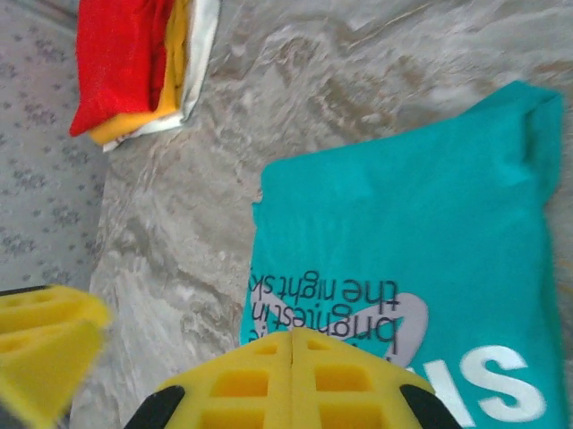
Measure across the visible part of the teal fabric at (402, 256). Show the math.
True span ≈ 19.5 cm
Edge pixels: (251, 259), (550, 255)
Apparent span = √((550 − 251)² + (259 − 255)²) = 299 px
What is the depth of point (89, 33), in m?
0.528
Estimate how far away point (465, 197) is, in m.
0.183
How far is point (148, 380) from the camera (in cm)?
44.6
